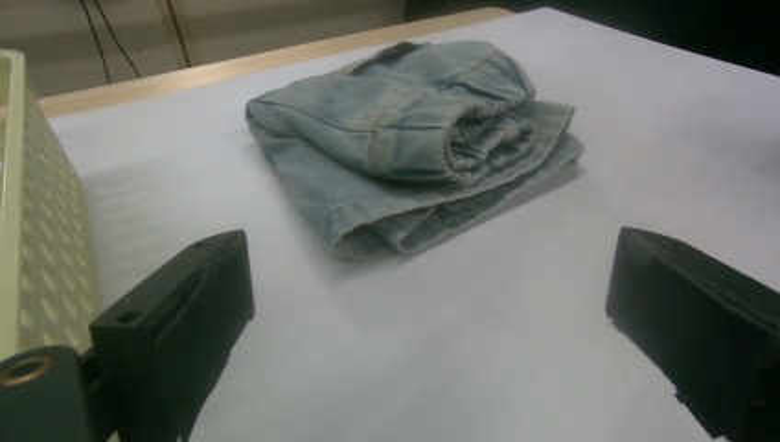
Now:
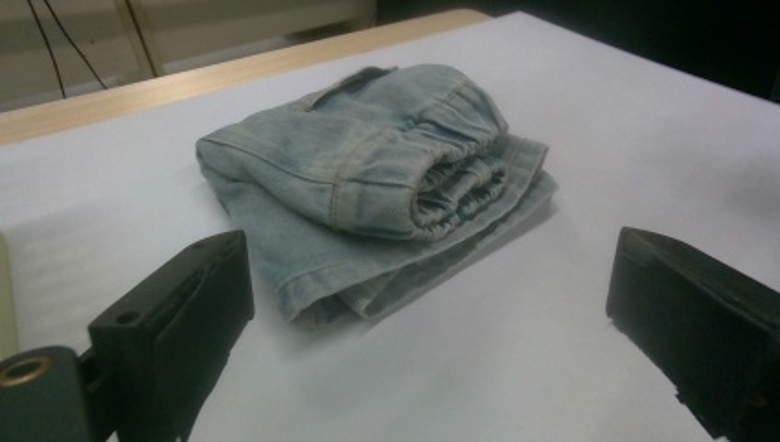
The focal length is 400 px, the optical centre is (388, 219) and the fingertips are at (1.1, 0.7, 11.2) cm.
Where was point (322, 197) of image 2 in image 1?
[362, 144]
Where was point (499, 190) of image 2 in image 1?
[526, 148]
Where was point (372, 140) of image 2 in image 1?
[408, 95]
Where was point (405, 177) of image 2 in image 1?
[440, 121]
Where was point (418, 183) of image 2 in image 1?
[451, 127]
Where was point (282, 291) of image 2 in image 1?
[326, 220]
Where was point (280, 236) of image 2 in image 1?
[323, 180]
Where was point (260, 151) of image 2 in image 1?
[305, 107]
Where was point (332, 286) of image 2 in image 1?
[371, 215]
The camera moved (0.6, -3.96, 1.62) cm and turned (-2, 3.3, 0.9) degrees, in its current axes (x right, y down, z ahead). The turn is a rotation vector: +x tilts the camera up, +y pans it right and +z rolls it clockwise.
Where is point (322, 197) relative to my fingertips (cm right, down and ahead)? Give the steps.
Match in image 1: (362, 144)
Lens distortion: small
Without the rotation = (362, 144) rotated by (2, -3.3, -0.9) degrees = (337, 130)
Shift in y = 130 − 197 = -67 px
Pixels from centre = 130 − 219 = -89 px
Depth = (focal length × move down − pixels from centre × move ahead) / shift = (400 × (-3.96) − (-89) × 1.62) / (-67) = (-1584 − (-144.18)) / (-67) = -1439.82 / (-67) = 21.5 cm
Right of the camera = (x − centre x) × depth / focal length = (322 − 388) × 21.5 / 400 = -3.5 cm
Down from the camera = (y − centre y) × depth / focal length = (197 − 219) × 21.5 / 400 = -1.2 cm
Offset = (right, down, depth) − fingertips = (-3.5, -1.2, 21.5) − (1.1, 0.7, 11.2) = (-4.6, -1.9, 10.3) cm
Between the fingers? no
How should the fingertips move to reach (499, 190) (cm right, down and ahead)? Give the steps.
Match in image 1: (526, 148)
Lens distortion: small
Without the rotation = (526, 148) rotated by (2, -3.3, -0.9) degrees = (500, 133)
Shift in y = 133 − 190 = -57 px
Pixels from centre = 133 − 219 = -86 px
Depth = (focal length × move down − pixels from centre × move ahead) / shift = (400 × (-3.96) − (-86) × 1.62) / (-57) = (-1584 − (-139.32)) / (-57) = -1444.68 / (-57) = 25.3 cm
Right of the camera = (x − centre x) × depth / focal length = (499 − 388) × 25.3 / 400 = 7.0 cm
Down from the camera = (y − centre y) × depth / focal length = (190 − 219) × 25.3 / 400 = -1.8 cm
Offset = (right, down, depth) − fingertips = (7.0, -1.8, 25.3) − (1.1, 0.7, 11.2) = (5.9, -2.5, 14.1) cm
Between the fingers? no
